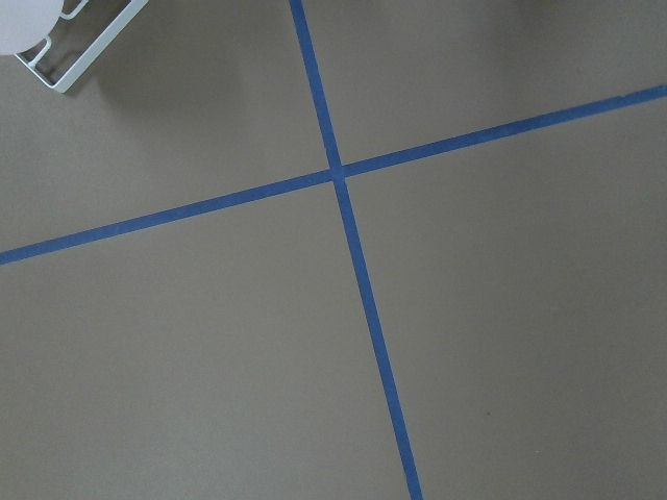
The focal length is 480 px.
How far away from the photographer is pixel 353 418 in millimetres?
402

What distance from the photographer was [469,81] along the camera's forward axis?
39.4cm

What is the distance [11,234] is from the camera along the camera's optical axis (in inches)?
16.10

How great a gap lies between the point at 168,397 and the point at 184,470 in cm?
6.3

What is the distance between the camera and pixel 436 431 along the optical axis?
15.78 inches

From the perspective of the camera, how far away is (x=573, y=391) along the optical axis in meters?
0.396

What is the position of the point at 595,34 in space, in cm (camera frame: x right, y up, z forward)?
(21.1, 17.6, 39.0)

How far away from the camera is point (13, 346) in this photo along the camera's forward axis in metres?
0.411

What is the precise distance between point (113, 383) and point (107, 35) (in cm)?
28.9

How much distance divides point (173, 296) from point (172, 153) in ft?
0.390

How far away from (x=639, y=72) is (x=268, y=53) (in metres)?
0.301

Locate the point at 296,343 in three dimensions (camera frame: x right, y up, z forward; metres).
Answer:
(-0.031, -0.075, 0.403)

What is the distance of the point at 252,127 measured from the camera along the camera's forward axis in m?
0.400

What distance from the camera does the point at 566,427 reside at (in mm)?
397

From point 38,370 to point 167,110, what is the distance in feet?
0.806

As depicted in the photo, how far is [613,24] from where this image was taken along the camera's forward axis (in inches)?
15.32

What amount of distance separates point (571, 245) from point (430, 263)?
115 millimetres

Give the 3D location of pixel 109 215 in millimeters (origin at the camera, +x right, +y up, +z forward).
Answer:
(-187, 32, 406)
